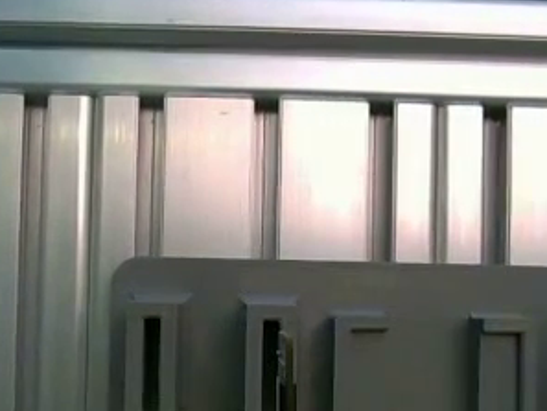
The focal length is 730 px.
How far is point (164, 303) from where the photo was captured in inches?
8.56

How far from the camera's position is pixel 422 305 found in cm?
24.2

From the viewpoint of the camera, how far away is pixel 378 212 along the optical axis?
25.4cm

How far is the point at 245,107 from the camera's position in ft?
0.833

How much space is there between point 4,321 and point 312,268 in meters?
0.105

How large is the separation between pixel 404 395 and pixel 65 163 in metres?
0.138

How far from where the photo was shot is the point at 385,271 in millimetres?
243

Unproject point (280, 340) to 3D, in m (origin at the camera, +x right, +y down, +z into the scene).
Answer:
(0.002, 0.039, 0.210)

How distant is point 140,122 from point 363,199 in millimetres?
81

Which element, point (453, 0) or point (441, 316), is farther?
point (453, 0)

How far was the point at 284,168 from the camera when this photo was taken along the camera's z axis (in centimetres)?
25.2

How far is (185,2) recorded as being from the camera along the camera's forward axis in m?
0.255

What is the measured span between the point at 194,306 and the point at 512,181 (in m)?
0.117

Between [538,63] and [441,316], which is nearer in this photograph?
[441,316]

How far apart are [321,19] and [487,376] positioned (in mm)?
131

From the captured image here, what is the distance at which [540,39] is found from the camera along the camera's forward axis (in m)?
0.262

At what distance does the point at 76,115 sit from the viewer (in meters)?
0.250

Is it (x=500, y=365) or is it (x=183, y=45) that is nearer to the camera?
(x=500, y=365)

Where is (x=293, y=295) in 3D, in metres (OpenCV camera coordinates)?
(0.006, 0.030, 0.239)

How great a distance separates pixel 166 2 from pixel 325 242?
0.097 meters

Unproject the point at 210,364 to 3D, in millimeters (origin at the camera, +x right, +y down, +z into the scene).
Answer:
(-21, 52, 235)
